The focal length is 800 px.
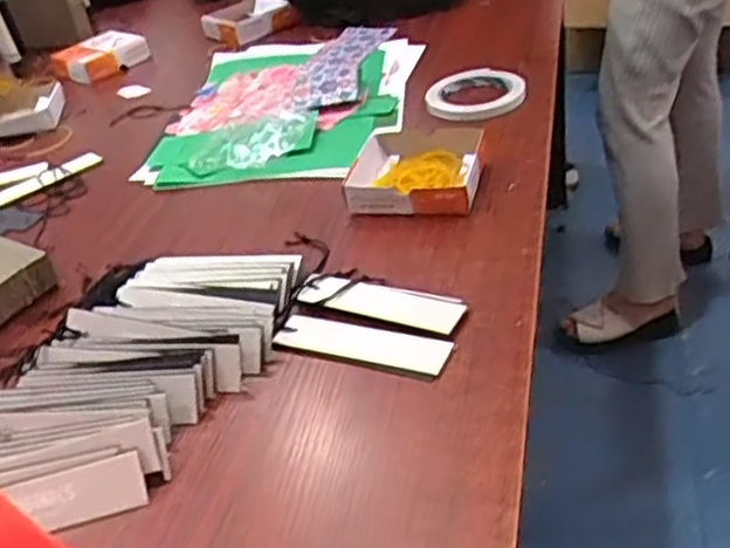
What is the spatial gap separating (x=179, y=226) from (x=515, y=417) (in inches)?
18.17

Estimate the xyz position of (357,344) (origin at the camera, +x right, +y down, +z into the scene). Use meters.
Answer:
(-0.005, 0.049, 0.552)

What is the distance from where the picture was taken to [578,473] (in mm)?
1356

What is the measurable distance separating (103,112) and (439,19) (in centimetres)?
52.6

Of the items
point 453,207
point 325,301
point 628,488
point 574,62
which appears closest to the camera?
point 325,301

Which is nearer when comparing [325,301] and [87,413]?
[87,413]

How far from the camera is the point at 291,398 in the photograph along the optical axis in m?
0.534

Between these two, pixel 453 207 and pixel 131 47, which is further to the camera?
pixel 131 47

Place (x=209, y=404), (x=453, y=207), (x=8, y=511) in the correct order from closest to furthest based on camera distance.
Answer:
(x=8, y=511) < (x=209, y=404) < (x=453, y=207)

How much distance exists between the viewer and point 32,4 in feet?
4.204

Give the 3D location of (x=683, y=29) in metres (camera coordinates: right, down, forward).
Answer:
(0.528, -0.404, 1.319)

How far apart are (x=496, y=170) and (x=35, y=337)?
42.7cm

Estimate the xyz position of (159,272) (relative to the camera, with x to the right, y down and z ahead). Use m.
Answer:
(-0.164, -0.001, 0.637)

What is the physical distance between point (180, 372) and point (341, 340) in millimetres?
112

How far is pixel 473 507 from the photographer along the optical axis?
0.433m

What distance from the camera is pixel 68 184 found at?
863 mm

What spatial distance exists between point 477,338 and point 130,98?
0.712m

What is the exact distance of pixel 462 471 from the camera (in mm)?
459

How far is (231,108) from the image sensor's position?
952mm

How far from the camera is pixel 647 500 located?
1310mm

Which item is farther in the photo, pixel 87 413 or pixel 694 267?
pixel 694 267

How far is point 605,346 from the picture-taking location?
63.02 inches

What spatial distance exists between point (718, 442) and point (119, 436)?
1186 millimetres
